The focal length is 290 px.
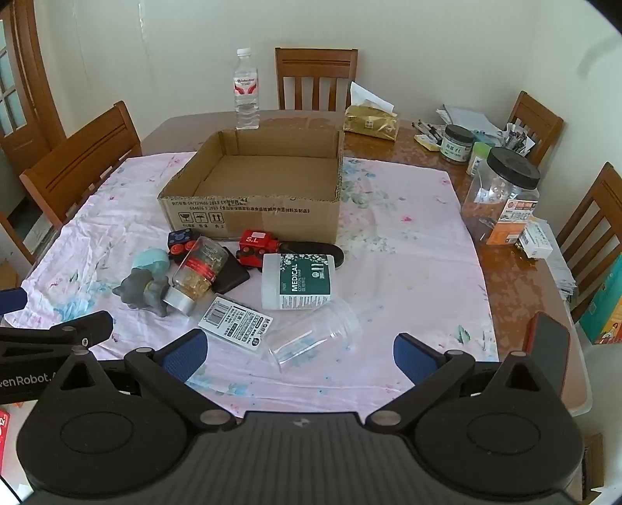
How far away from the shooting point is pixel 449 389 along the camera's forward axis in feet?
0.22

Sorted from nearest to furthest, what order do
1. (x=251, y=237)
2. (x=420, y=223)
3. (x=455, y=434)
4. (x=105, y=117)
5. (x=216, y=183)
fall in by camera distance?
(x=455, y=434)
(x=251, y=237)
(x=420, y=223)
(x=216, y=183)
(x=105, y=117)

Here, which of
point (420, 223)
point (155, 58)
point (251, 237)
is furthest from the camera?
point (155, 58)

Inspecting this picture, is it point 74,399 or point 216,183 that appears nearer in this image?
point 74,399

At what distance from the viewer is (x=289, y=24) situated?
100.1 centimetres

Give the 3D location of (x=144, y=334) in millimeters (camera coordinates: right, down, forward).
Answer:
(-192, 83, 311)

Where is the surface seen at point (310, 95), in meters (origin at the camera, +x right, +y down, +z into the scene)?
(0.042, -0.839, 1.247)

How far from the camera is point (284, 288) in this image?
307 millimetres

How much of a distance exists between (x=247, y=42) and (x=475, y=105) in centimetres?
122.1

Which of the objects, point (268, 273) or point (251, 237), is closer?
point (268, 273)

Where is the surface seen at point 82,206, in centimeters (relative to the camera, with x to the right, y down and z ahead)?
(-48.4, -13.3, 49.4)

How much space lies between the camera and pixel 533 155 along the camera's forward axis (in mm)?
928

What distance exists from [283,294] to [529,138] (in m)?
1.47

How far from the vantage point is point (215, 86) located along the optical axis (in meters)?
1.26

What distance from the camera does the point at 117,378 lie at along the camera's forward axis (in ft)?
0.25

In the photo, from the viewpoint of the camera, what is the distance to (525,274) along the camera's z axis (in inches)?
14.33

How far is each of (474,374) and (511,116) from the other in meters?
1.68

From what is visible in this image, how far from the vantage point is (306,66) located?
3.695 ft

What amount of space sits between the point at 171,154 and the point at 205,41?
1.00 meters

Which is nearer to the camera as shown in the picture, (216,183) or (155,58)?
(216,183)

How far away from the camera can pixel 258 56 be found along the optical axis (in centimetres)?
113.4

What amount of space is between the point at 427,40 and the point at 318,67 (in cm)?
56.5

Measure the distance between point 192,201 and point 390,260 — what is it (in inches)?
11.00
